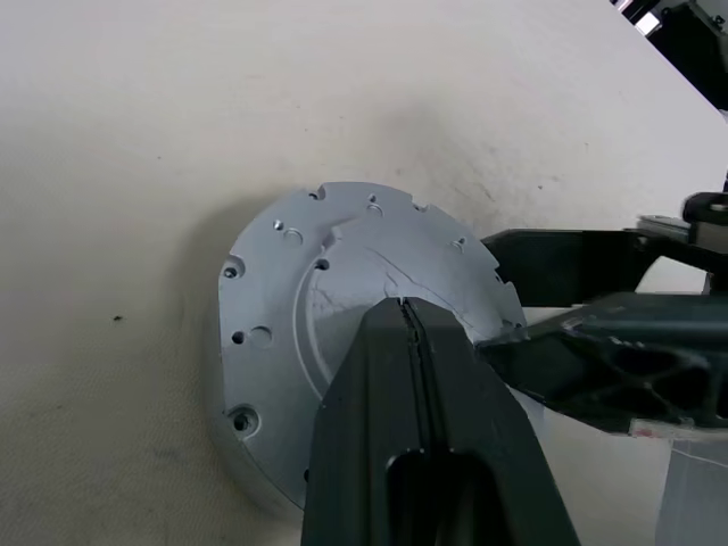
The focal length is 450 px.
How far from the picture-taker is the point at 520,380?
102 mm

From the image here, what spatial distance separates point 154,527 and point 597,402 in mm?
98

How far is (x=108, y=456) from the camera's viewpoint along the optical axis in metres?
0.10

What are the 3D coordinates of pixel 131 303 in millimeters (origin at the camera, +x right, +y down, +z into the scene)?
(-60, 7, 117)

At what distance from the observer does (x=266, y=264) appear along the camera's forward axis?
105 mm

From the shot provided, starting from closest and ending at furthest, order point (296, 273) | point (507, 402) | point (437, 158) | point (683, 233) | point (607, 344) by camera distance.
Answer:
point (507, 402) → point (607, 344) → point (296, 273) → point (683, 233) → point (437, 158)

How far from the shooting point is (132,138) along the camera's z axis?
13.8 cm

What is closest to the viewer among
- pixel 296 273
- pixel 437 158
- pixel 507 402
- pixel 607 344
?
pixel 507 402

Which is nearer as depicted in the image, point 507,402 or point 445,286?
point 507,402

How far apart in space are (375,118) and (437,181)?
4.0cm

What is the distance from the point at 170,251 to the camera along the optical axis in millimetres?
127

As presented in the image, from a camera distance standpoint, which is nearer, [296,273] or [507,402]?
[507,402]

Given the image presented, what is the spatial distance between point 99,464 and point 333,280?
6.7 centimetres

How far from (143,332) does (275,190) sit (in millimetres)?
66

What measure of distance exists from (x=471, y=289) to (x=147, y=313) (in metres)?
0.09

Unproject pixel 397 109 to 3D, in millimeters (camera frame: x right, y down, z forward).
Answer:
(17, -80, 212)

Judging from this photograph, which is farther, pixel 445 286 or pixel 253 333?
pixel 445 286

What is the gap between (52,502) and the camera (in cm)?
9.3

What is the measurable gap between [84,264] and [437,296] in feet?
0.30

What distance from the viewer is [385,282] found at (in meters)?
0.12

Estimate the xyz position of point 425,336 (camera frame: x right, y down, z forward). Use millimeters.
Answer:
(11, 10, 75)

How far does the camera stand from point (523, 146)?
0.25 m

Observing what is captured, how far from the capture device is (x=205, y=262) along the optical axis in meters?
0.13
